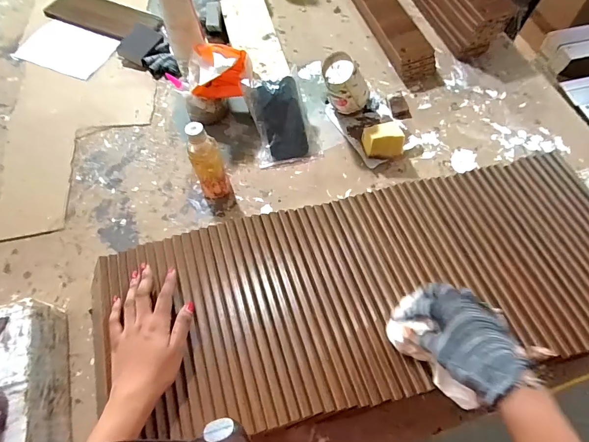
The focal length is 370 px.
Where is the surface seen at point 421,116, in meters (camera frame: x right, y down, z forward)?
(0.282, -0.233, 0.813)

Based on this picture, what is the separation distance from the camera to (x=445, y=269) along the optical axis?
528mm

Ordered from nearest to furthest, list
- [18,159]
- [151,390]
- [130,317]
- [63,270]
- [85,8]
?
[151,390], [130,317], [63,270], [18,159], [85,8]

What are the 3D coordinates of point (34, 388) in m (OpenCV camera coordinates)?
(-0.342, 0.219, 0.480)

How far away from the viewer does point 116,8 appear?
3.483 ft

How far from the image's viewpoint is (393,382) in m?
0.45

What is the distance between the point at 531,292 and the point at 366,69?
62.1 cm

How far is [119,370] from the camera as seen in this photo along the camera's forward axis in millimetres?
447

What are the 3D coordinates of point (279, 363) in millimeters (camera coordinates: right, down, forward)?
(-20, 184, 472)

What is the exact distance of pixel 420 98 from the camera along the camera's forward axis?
836mm

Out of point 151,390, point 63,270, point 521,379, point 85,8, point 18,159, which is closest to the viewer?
point 521,379

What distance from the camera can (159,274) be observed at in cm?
53.4

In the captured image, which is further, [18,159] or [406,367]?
[18,159]

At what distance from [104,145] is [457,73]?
82.0 centimetres

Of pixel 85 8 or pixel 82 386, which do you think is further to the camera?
pixel 85 8

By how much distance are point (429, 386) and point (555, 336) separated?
0.606ft

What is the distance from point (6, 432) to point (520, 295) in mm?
688

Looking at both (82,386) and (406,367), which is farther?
(82,386)

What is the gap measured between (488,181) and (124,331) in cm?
59.0

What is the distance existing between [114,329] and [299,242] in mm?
280

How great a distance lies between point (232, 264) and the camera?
545 mm

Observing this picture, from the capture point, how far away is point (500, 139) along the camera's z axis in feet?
2.52

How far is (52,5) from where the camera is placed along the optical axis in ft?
3.44
